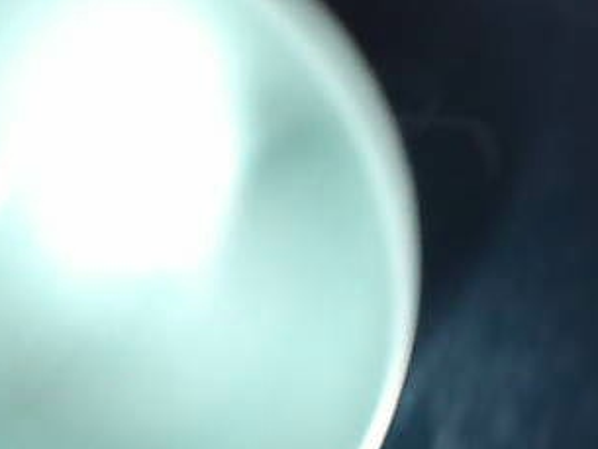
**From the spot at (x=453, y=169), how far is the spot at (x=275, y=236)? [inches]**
1.7

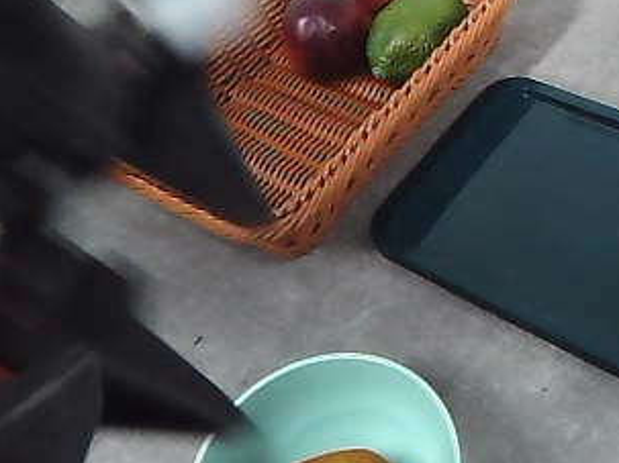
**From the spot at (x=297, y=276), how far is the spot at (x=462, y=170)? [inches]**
4.7

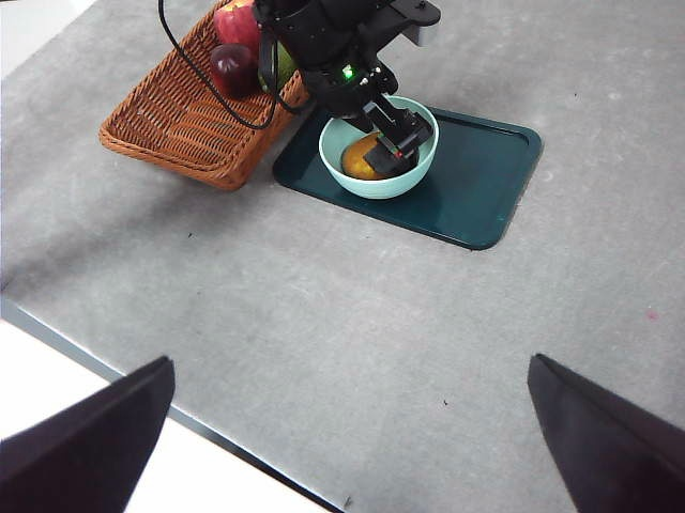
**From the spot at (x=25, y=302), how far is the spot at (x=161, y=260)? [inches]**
5.9

